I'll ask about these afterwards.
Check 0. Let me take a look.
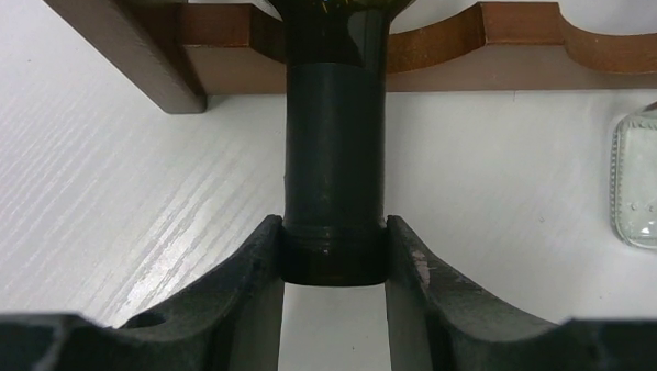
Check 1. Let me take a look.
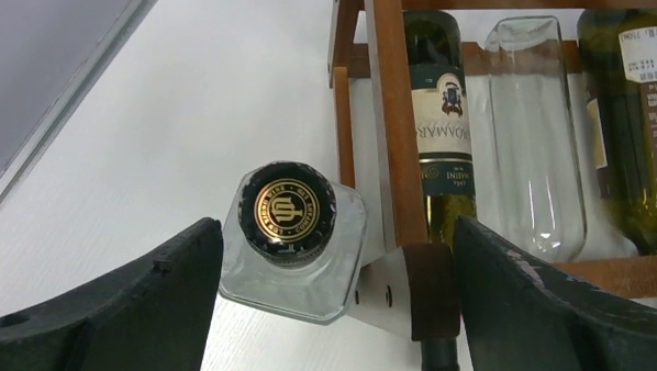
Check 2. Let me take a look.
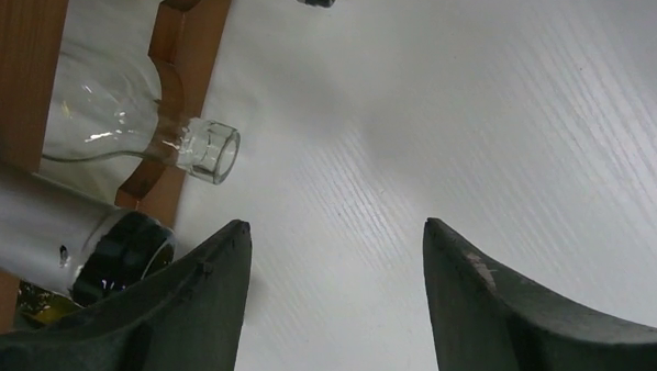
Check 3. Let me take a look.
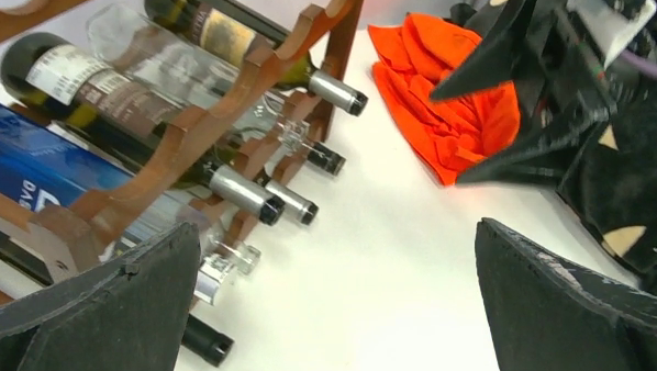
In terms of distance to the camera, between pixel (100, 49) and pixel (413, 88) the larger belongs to pixel (413, 88).
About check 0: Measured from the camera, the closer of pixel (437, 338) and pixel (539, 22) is pixel (437, 338).
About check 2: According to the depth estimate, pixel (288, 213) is 0.270 m from the camera.
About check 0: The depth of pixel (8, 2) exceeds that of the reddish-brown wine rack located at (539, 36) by 0.038 m.
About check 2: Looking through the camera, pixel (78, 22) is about 0.220 m away.
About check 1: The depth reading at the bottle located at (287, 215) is 0.133 m.
